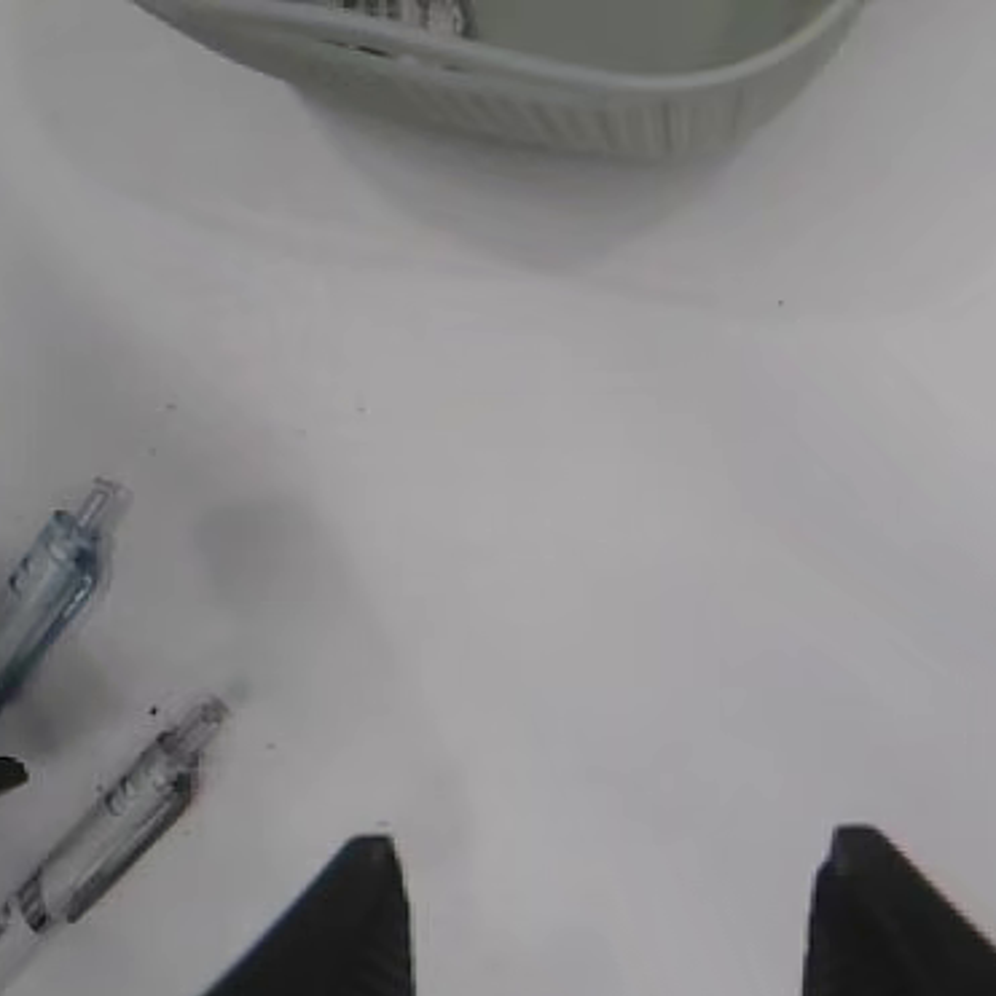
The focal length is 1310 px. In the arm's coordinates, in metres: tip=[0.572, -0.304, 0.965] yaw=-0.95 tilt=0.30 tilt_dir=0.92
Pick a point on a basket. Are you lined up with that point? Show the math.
Basket: at (675, 87)
Where the gripper would land: (656, 598)
Error right in the image ~ 0.006 m
Error up in the image ~ 0.091 m
Image right, in the arm's axes = (cos(yaw), sin(yaw)) = (cos(-0.95), sin(-0.95)) = (0.582, -0.813)
Image up, in the arm's axes = (-sin(yaw), cos(yaw)) = (0.813, 0.582)
Move = error right * image right + error up * image up = 0.006 * (0.582, -0.813) + 0.091 * (0.813, 0.582) = (0.077, 0.048) m
New position = tip + move = (0.572, -0.304) + (0.077, 0.048) = (0.649, -0.256) m
Distance to move = sqrt(0.077**2 + 0.048**2) = 0.091 m
Lined up (within 0.02 m)? 0.091 >= 0.02, so no
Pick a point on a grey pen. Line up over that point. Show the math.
Grey pen: at (151, 798)
Where the gripper would land: (656, 598)
Error right in the image ~ -0.112 m
Error up in the image ~ -0.045 m
Image right, in the arm's axes = (cos(yaw), sin(yaw)) = (cos(-0.95), sin(-0.95)) = (0.582, -0.813)
Image up, in the arm's axes = (-sin(yaw), cos(yaw)) = (0.813, 0.582)
Move = error right * image right + error up * image up = -0.112 * (0.582, -0.813) + (-0.045) * (0.813, 0.582) = (-0.102, 0.065) m
New position = tip + move = (0.572, -0.304) + (-0.102, 0.065) = (0.470, -0.239) m
Distance to move = sqrt((-0.102)**2 + 0.065**2) = 0.121 m
Lined up already (within 0.02 m)? 0.121 >= 0.02, so no
